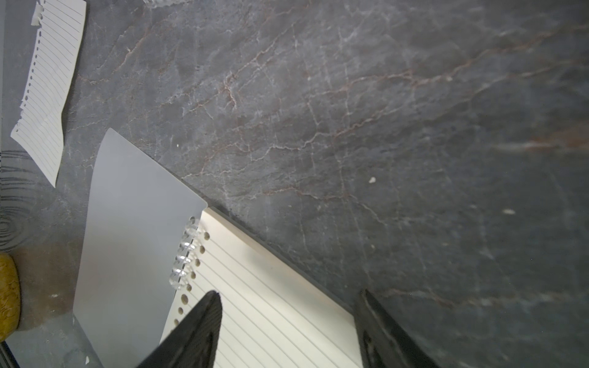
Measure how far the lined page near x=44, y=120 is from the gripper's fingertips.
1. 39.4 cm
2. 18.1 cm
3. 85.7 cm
1
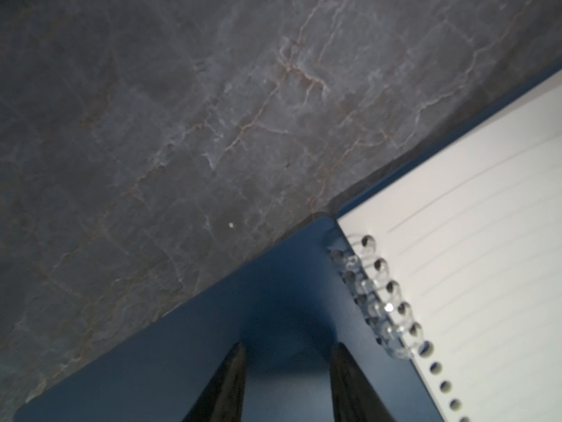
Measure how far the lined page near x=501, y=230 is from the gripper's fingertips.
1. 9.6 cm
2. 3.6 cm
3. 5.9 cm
1
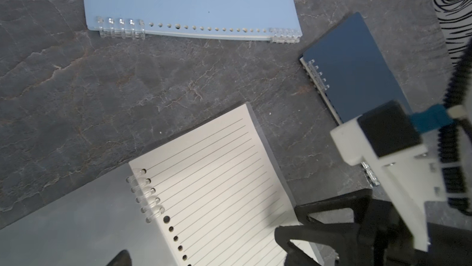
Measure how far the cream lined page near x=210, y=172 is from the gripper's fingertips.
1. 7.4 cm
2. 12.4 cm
2
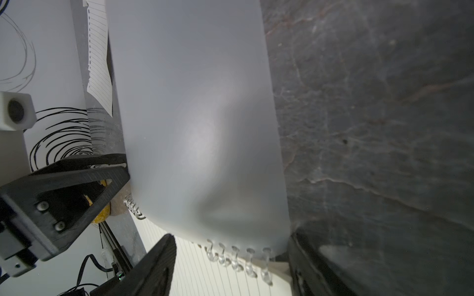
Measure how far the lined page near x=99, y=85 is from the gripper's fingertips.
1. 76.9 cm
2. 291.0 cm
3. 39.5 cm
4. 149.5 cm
3
